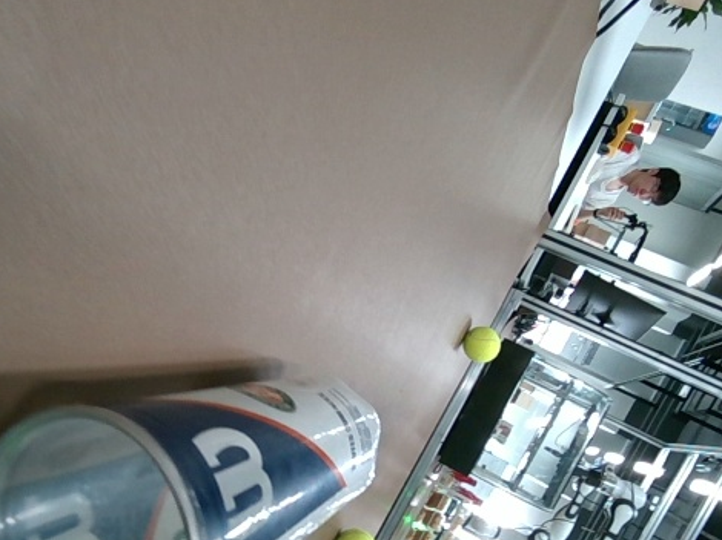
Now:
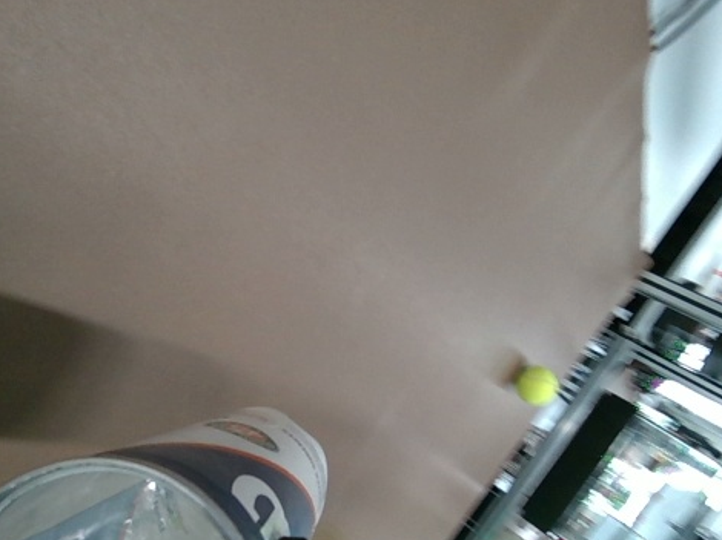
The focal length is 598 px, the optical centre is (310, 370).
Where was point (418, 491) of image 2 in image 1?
[392, 458]
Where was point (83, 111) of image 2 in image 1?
[314, 150]
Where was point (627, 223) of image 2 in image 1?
[545, 188]
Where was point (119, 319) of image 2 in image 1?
[284, 349]
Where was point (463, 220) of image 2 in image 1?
[474, 206]
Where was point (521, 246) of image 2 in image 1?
[493, 222]
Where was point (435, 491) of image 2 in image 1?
[400, 455]
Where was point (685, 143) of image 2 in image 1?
[584, 113]
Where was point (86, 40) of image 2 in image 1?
[333, 80]
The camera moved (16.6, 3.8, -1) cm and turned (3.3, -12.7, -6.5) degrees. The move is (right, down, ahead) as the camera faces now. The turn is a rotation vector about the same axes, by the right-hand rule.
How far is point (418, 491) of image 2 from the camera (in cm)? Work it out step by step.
In image 1: (392, 458)
Lens distortion: small
With the camera's turn undone = (392, 458) rotated by (-3.3, 12.7, 6.5) degrees = (522, 517)
Shift in x = 522 - 418 = 104 px
Pixels from centre = 522 - 310 = 212 px
Depth = (focal length * move right - pixels from centre * move ahead) / shift = (598 * 16.6 - 212 * (-1)) / 104 = (9926.8 - (-212)) / 104 = 10138.8 / 104 = 97.5 cm
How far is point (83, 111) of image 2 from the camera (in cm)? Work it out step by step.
In image 1: (314, 150)
Lens distortion: small
With the camera's turn undone = (314, 150) rotated by (-3.3, 12.7, 6.5) degrees = (471, 192)
Shift in x = 471 - 83 = 388 px
Pixels from centre = 471 - 310 = 161 px
Depth = (focal length * move right - pixels from centre * move ahead) / shift = (598 * 16.6 - 161 * (-1)) / 388 = (9926.8 - (-161)) / 388 = 10087.8 / 388 = 26.0 cm
